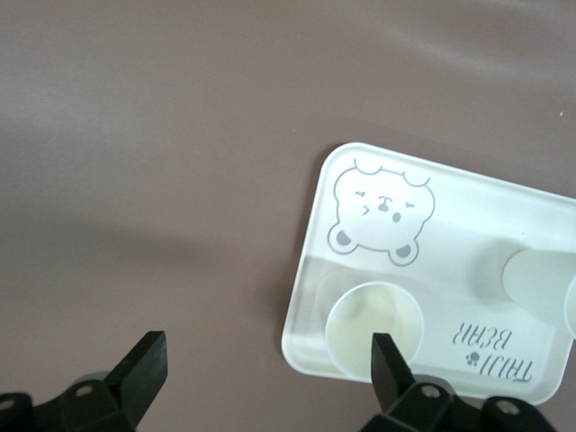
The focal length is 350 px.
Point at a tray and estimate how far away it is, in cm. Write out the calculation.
Position in the image: (448, 236)
Edges: (419, 373), (466, 172)
Apparent size = √((466 − 419)² + (373 − 172)²) = 206 px
Real size ≈ 20.7 cm
Depth = focal length × real size ÷ apparent size = 350 × 20.7 ÷ 206 = 35.2 cm
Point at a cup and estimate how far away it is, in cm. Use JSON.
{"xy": [376, 306], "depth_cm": 33.9}
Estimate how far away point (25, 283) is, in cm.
29.8
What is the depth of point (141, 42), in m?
0.29
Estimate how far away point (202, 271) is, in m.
0.32
